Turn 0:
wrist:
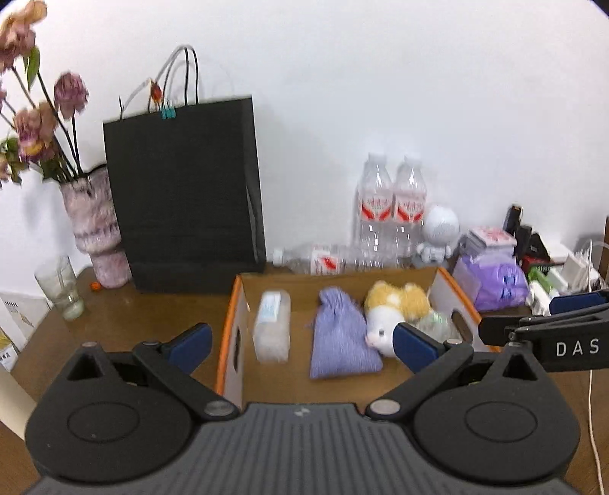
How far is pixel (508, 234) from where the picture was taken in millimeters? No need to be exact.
548 mm
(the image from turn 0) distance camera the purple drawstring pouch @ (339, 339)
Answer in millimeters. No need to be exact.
355 mm
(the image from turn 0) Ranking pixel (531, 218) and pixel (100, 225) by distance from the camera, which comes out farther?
pixel (531, 218)
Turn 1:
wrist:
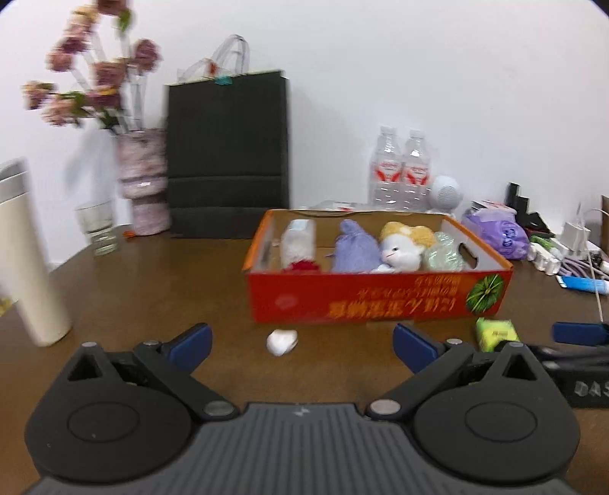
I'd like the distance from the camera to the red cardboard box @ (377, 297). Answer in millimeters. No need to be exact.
299 mm
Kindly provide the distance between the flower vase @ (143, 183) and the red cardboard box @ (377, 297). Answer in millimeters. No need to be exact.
517 mm
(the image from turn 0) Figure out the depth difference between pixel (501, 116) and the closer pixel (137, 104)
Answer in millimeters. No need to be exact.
63 mm
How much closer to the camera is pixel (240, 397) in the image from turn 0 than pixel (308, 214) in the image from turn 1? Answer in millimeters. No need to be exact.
178 mm
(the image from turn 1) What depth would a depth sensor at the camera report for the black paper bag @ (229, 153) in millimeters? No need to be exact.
499 mm
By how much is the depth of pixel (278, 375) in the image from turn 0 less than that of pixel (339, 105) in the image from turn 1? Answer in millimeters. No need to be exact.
205 mm
